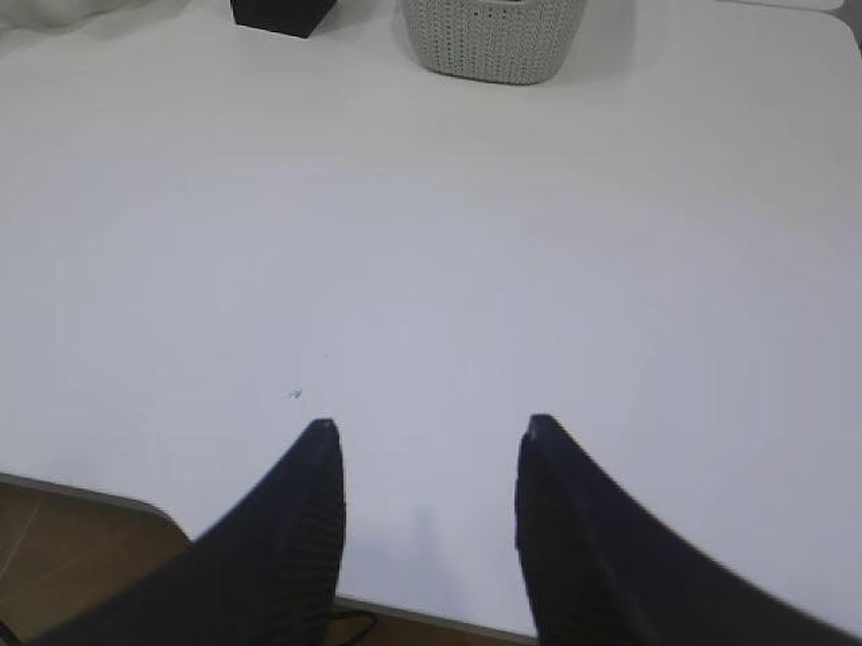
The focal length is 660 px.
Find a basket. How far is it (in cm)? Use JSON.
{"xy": [499, 41], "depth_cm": 51.5}
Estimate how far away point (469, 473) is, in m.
0.342
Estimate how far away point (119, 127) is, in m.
0.508
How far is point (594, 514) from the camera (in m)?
0.084
